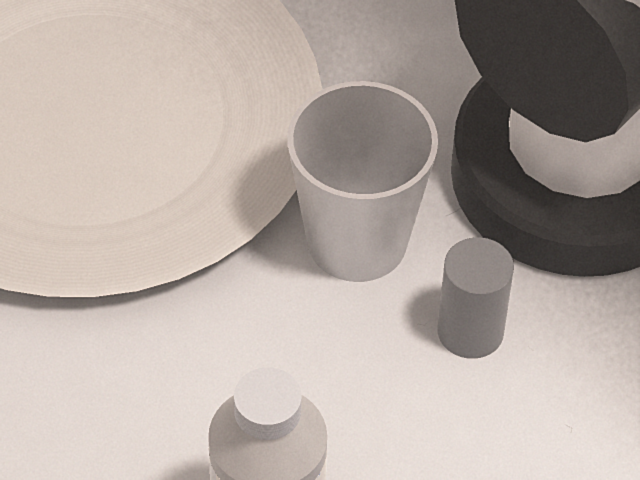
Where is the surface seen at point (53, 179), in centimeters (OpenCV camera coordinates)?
(-14.3, -3.2, 120.2)

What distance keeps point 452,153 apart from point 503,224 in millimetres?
64

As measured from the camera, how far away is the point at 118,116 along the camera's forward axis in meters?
1.228

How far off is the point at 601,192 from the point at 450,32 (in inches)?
6.42

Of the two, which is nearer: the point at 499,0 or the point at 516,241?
the point at 499,0

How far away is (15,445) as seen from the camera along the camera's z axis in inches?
43.67

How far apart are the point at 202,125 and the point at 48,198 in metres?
0.095

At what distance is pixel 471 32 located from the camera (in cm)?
109.3

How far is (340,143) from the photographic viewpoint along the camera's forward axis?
1.163 m

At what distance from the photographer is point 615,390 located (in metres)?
1.134

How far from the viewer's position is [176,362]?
1.140 metres

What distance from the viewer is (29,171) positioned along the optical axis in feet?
3.953

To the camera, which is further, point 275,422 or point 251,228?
point 251,228

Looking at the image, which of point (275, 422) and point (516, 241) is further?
point (516, 241)

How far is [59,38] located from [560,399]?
35.5cm

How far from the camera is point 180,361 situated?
1.140 m

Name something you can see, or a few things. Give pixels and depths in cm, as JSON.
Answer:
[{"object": "cylinder", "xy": [474, 297], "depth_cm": 109.9}]

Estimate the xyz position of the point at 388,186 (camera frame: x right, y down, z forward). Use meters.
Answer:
(0.036, -0.028, 1.181)
